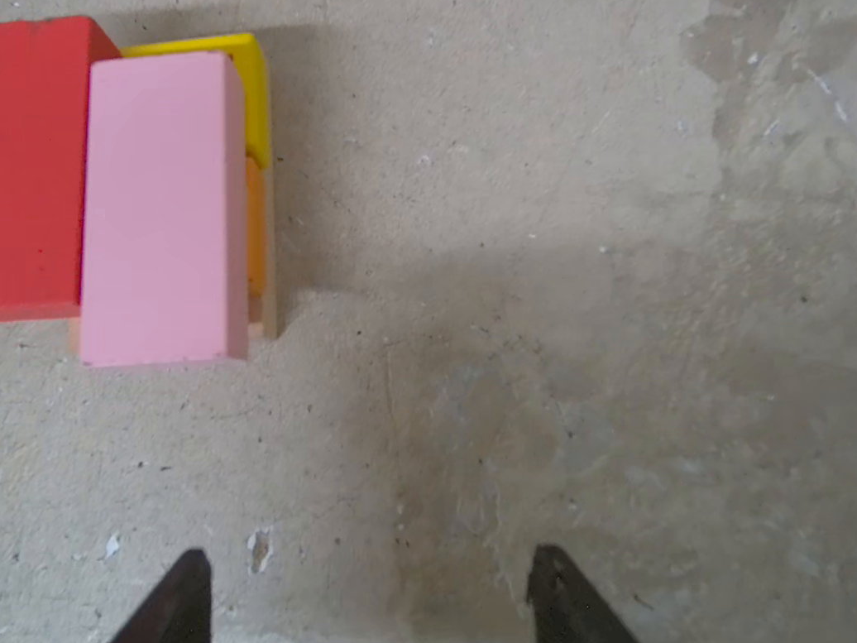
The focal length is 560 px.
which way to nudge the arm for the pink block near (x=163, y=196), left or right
left

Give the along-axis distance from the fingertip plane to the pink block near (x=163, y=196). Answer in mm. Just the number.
43

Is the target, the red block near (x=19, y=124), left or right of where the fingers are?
left

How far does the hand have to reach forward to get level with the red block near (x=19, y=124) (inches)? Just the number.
2.1

